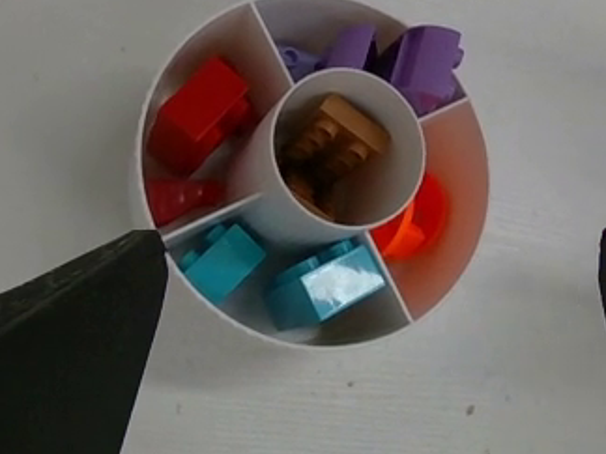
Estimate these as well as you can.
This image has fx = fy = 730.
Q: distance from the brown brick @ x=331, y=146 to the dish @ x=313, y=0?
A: Looks like 6.2 centimeters.
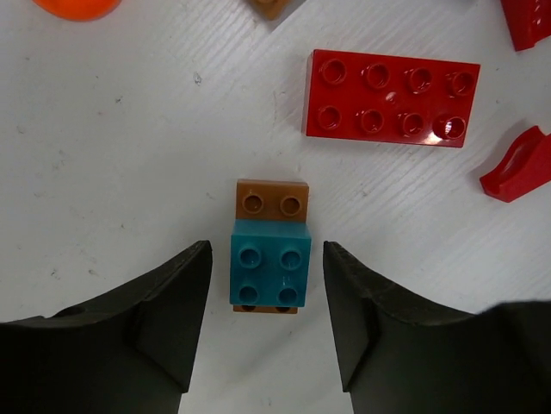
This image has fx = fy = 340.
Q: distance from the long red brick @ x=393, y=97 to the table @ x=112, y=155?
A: Looks like 12.1 centimeters.
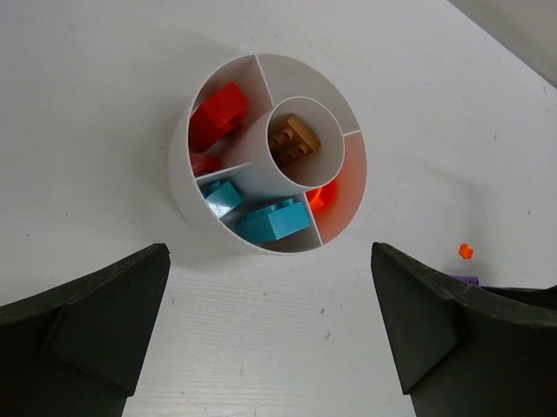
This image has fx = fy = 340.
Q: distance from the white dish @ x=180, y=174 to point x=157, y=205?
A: Looks like 6.7 centimeters.
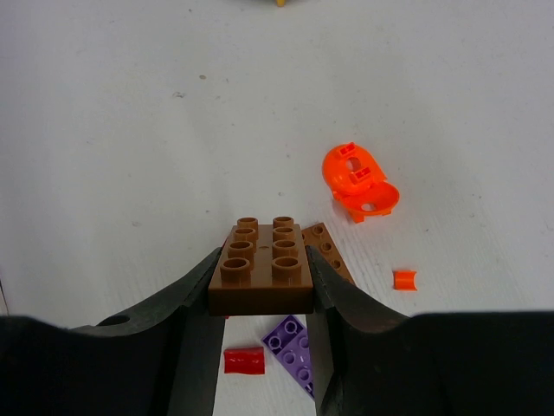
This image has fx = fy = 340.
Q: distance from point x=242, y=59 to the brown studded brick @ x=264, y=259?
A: Looks like 24.8 centimeters.
